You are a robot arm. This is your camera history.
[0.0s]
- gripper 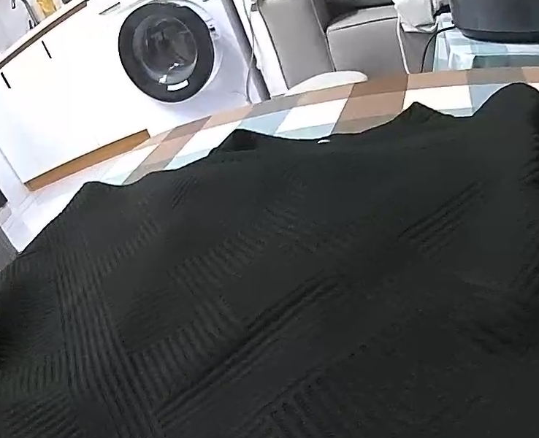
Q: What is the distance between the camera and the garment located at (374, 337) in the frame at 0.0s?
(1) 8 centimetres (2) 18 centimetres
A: (2)
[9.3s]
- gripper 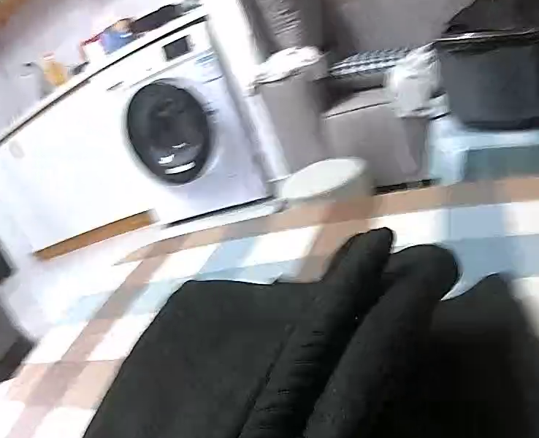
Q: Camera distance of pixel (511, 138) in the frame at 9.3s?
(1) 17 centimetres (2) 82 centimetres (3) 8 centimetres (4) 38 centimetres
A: (2)
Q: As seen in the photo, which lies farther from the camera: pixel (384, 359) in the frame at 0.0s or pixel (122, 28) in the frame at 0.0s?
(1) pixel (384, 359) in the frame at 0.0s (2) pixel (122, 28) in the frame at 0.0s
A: (2)
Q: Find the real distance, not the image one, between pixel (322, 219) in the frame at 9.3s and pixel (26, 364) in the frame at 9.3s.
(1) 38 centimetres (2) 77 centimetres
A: (1)
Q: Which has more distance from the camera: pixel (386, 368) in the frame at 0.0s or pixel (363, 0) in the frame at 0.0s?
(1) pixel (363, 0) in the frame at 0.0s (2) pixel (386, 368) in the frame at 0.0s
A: (1)
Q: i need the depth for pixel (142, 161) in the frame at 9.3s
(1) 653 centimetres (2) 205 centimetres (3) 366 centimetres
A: (2)
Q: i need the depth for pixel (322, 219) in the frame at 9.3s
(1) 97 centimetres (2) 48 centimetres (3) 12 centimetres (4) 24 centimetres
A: (2)
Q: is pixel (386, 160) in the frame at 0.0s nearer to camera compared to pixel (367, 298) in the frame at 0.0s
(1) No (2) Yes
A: (1)
